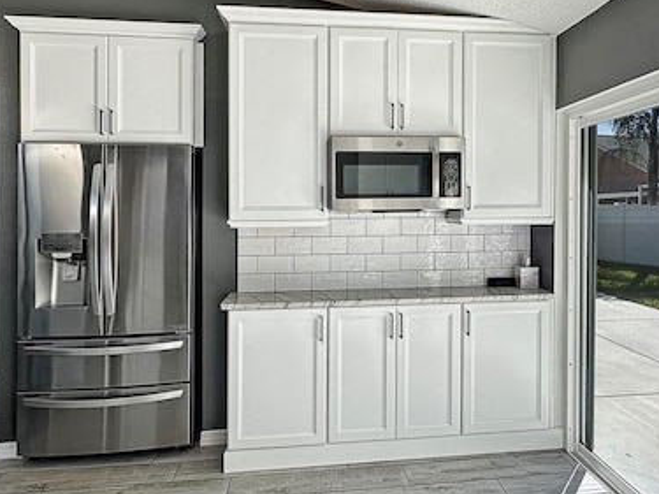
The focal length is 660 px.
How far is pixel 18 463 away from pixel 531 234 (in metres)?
3.33

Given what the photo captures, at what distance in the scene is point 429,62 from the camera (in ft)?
12.2

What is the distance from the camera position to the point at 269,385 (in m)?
3.53

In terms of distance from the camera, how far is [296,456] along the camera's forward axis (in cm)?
356

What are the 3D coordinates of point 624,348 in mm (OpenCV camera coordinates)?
(1525, 527, 3265)

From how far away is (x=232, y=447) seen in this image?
3.52 m

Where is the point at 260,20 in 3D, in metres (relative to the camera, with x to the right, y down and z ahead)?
(-0.36, -1.21, 3.62)

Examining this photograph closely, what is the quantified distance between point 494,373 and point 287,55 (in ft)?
6.94

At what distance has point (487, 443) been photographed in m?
3.67

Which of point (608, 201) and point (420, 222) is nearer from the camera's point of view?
point (608, 201)

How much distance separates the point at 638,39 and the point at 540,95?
35.7 inches

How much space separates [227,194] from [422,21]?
150cm

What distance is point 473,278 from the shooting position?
4.16 m

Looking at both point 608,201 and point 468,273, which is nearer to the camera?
point 608,201

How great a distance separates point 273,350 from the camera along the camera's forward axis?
3528 millimetres

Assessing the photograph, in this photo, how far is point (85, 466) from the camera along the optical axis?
3664 millimetres

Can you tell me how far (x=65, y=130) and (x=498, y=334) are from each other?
2.64 meters

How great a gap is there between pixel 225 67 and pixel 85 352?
1838 mm

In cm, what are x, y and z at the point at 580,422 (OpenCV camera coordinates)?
(147, 103, 370)

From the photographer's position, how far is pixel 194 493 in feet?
10.7
